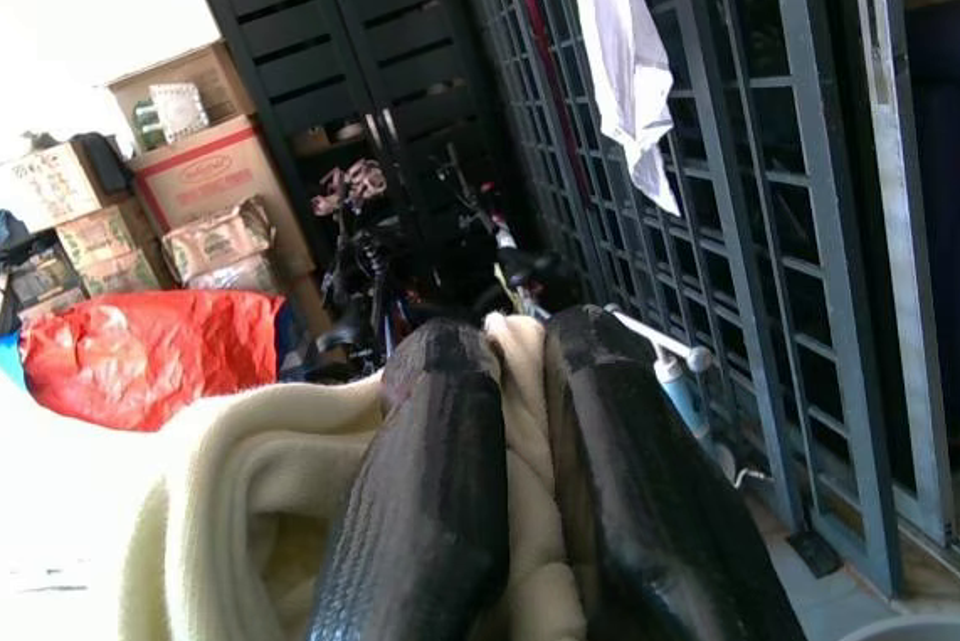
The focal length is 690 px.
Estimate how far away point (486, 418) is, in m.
0.07
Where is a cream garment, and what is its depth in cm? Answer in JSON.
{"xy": [626, 51], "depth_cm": 97.6}
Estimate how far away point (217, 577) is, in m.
0.07
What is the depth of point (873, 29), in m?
0.87
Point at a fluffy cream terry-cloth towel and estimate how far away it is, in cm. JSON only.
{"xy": [226, 542], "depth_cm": 6.8}
